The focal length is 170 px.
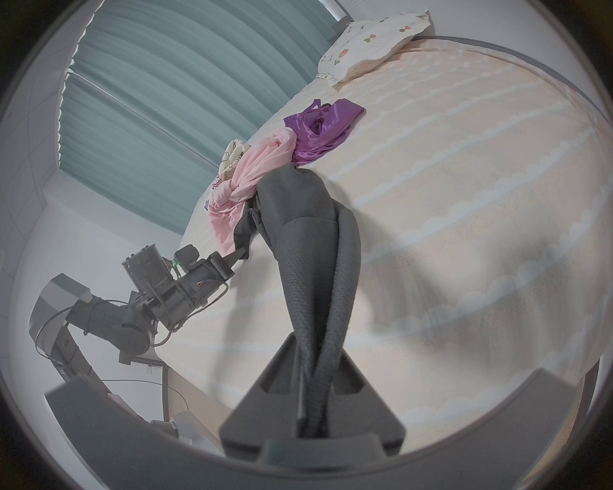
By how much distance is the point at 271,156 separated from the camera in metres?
0.317

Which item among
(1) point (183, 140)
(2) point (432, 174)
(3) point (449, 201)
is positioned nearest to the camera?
(3) point (449, 201)

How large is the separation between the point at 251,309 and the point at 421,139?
0.360m

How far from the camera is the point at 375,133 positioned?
23.2 cm

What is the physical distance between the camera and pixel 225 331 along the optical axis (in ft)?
0.924

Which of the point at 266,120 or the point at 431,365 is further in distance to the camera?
the point at 266,120

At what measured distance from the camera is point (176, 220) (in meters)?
2.180

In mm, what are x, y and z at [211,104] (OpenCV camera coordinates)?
(-820, -1219, 1035)

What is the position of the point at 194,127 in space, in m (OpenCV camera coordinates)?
(-1.051, -1.110, 1.166)

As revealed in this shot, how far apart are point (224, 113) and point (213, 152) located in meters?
0.428

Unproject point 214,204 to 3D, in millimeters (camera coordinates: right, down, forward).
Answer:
(-215, -97, 353)

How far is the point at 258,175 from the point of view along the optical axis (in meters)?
0.318

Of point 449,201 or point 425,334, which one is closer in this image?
point 425,334

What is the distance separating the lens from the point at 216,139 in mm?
1322

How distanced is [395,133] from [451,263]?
209 mm

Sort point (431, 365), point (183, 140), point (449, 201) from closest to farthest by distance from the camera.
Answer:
1. point (431, 365)
2. point (449, 201)
3. point (183, 140)

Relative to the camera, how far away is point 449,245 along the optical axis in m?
0.118

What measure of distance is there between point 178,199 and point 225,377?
96.03 inches

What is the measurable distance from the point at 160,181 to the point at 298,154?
226.9 cm

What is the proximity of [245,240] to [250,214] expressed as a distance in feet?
0.189

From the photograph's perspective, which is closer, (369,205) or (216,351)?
(369,205)

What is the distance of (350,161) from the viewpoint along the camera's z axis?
0.244m

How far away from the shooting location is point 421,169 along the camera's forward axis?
0.524ft
